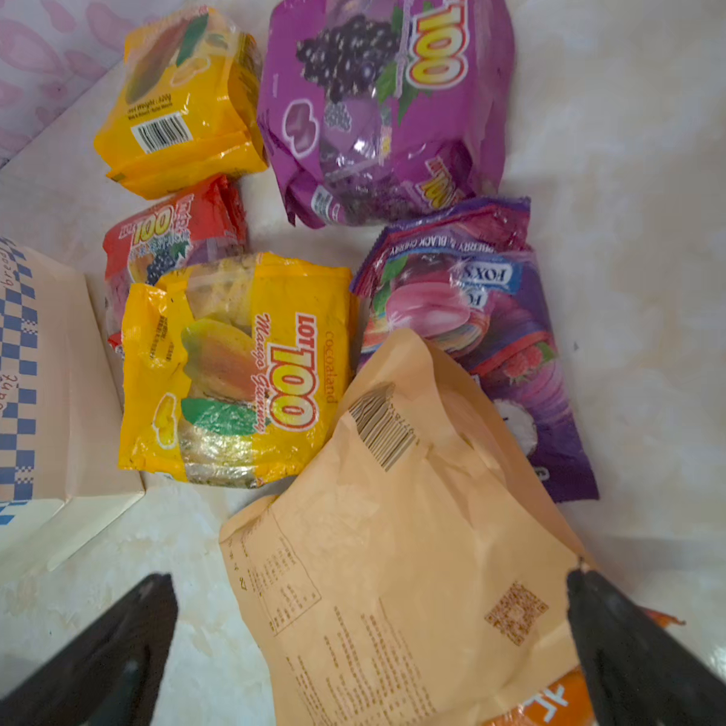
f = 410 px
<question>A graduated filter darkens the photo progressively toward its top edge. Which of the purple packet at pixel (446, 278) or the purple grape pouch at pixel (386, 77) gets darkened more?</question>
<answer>the purple grape pouch</answer>
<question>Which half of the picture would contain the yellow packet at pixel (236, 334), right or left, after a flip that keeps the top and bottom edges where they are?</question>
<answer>right</answer>
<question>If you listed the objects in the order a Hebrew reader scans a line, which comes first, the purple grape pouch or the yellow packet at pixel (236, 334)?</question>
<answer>the purple grape pouch</answer>
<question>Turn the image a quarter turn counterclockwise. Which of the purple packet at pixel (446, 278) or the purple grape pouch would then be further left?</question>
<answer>the purple grape pouch</answer>
